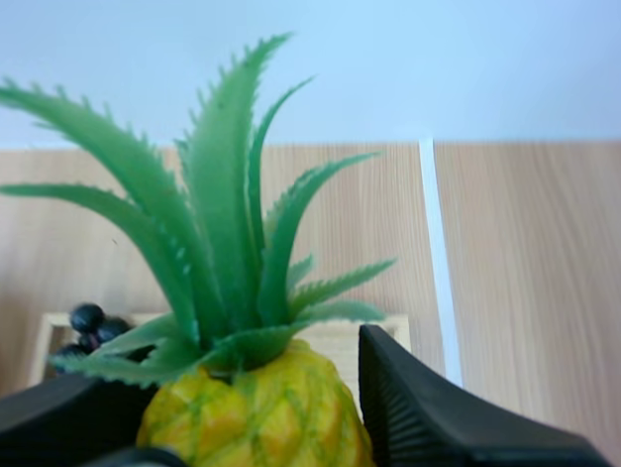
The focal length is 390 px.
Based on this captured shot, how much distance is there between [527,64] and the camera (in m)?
0.249

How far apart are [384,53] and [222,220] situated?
200 millimetres

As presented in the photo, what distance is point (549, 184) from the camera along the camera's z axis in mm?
329

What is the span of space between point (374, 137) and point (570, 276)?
0.196 metres

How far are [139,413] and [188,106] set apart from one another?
0.812 ft

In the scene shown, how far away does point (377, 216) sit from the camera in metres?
0.324

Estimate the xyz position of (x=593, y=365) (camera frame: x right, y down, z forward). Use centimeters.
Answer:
(21.3, 9.9, 28.3)

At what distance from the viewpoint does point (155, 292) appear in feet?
1.009

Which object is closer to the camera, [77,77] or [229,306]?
[229,306]

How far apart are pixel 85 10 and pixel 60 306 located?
8.64 inches

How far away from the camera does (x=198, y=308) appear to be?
0.090m

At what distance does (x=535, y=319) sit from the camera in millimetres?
295

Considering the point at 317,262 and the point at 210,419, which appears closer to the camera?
the point at 210,419

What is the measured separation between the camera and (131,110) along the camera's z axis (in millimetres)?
295

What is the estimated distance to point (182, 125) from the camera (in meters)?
0.317

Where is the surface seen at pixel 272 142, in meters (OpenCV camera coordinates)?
(-0.034, -0.081, 0.344)

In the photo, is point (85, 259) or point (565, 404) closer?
point (565, 404)

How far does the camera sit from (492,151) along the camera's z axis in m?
0.340

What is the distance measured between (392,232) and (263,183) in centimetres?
11.8

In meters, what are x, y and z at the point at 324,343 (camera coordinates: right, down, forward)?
(0.010, 0.082, 0.284)

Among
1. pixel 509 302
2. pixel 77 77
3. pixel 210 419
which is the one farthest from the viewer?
pixel 509 302

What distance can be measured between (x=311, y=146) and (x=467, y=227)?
0.152 metres

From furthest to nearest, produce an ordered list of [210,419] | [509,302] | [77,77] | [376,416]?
[509,302] > [77,77] > [376,416] > [210,419]
